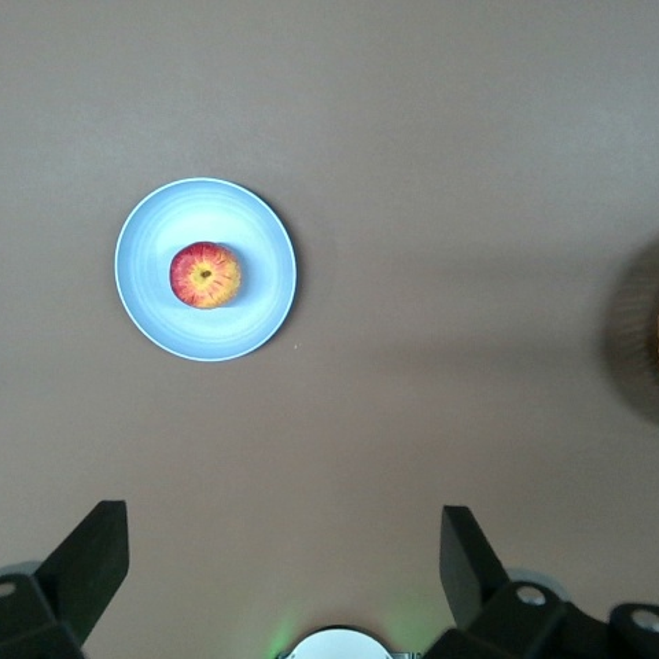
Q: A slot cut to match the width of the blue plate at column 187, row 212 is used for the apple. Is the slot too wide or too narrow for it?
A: too wide
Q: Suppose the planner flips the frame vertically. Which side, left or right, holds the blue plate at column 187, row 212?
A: left
